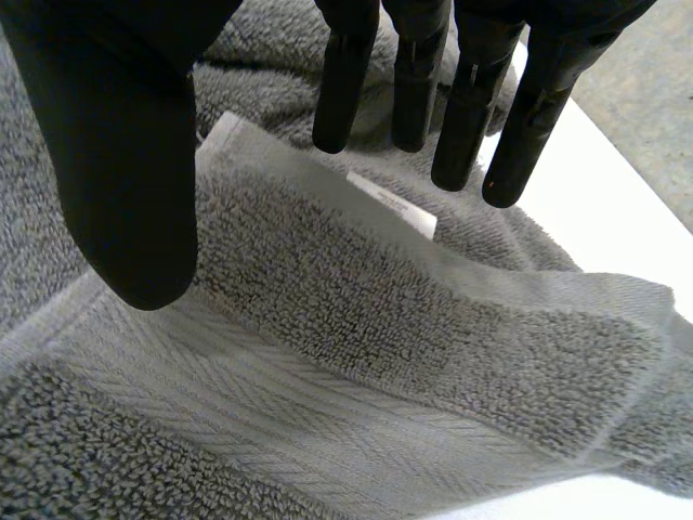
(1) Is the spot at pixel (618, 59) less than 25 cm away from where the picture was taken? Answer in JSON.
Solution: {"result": false}
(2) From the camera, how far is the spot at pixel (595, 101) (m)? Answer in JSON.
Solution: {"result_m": 0.651}
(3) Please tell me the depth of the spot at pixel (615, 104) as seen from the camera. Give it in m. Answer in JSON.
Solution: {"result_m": 0.623}
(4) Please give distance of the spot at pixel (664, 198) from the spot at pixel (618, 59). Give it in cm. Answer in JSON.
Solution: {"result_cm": 22.7}
